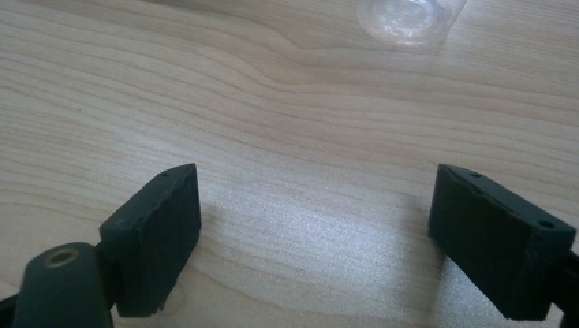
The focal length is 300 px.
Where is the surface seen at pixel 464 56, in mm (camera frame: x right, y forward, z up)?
(85, 142, 51)

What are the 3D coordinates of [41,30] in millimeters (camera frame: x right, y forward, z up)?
(-129, 154, 69)

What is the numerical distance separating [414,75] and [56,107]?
16.1cm

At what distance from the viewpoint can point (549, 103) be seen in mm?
128

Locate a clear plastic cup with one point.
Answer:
(408, 17)

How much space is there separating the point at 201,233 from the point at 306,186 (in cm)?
4.1

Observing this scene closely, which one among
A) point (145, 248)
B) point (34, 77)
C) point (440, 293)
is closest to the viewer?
point (145, 248)

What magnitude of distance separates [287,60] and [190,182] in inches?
3.31

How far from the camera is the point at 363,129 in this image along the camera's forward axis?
12.3 centimetres

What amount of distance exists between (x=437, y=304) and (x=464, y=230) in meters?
0.03

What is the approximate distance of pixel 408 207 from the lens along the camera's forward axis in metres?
0.11

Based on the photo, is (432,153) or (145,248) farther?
(432,153)

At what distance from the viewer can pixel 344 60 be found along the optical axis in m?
0.14

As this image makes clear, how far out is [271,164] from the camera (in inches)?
4.52

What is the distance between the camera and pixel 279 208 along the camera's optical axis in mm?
106

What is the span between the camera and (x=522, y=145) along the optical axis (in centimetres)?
11.8

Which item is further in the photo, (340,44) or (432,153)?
(340,44)

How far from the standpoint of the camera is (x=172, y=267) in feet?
0.24
